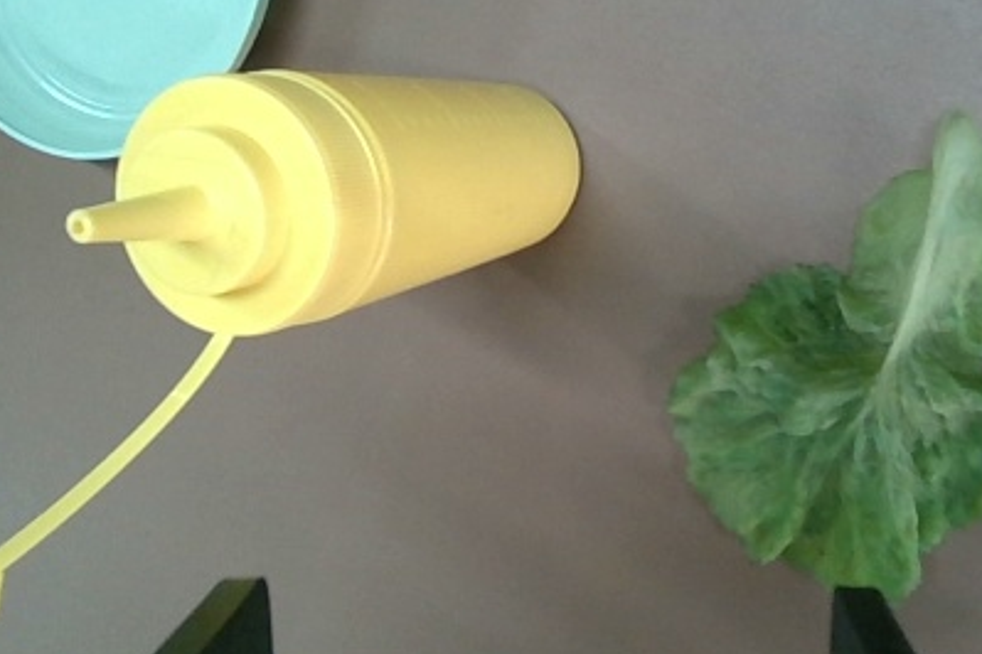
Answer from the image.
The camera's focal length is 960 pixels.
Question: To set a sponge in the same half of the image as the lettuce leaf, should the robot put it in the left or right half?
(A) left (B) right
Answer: B

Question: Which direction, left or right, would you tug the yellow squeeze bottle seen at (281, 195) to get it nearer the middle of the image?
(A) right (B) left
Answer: A

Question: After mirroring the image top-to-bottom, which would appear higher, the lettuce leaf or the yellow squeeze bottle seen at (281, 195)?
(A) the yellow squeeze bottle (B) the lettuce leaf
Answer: B

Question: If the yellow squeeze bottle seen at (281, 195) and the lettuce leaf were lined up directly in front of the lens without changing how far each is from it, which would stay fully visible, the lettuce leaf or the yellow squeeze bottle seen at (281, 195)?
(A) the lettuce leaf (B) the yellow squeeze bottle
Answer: B

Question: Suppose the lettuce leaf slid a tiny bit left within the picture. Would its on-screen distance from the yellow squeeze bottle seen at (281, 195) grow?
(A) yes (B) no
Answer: B

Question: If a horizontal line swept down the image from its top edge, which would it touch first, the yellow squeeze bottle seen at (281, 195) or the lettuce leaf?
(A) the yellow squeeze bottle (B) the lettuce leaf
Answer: A

